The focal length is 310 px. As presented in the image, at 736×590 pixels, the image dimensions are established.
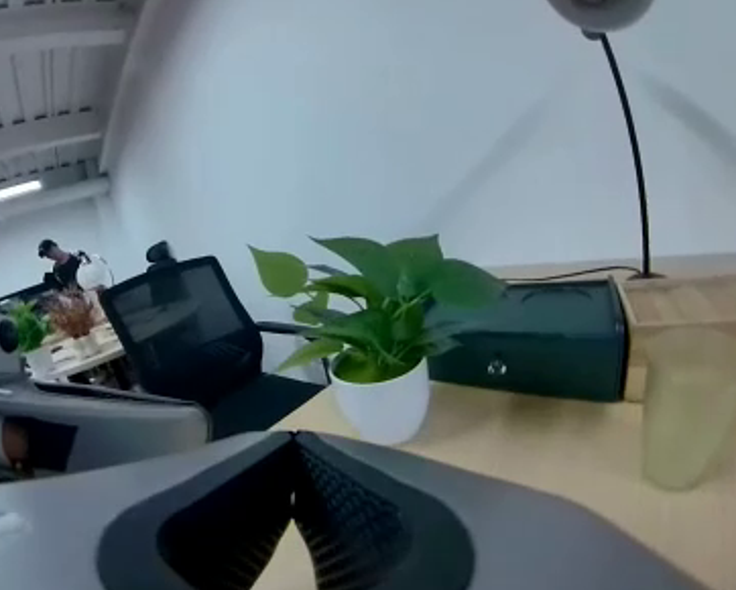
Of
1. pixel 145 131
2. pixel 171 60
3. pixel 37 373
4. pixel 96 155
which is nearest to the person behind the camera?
pixel 37 373

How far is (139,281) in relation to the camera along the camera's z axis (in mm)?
793

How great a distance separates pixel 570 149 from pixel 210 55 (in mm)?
1378

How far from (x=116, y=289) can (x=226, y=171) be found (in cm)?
75.9

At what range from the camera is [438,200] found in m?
0.80

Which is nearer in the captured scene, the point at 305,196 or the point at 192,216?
the point at 305,196

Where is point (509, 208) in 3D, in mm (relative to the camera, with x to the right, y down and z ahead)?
(343, -202, 718)

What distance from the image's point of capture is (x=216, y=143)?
119.6cm

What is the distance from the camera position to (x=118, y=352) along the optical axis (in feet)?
2.50

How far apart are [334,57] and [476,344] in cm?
89.4

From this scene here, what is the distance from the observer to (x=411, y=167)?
0.81 metres

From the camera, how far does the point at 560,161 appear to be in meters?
0.61

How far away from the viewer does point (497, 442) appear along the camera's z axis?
261 mm

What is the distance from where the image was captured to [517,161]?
665mm

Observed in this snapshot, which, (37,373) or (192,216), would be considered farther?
(192,216)

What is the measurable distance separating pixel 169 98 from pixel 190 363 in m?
1.46

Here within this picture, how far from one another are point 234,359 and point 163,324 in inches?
10.66

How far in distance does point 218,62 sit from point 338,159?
2.517ft

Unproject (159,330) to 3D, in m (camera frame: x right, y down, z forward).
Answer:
(-0.637, 0.116, 0.803)

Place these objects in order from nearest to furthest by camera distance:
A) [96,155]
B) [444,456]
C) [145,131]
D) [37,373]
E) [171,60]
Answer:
1. [444,456]
2. [37,373]
3. [171,60]
4. [145,131]
5. [96,155]

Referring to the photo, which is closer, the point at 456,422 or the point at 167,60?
the point at 456,422

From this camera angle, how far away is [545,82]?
0.56m

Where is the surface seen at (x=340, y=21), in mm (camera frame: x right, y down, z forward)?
(-40, -790, 711)
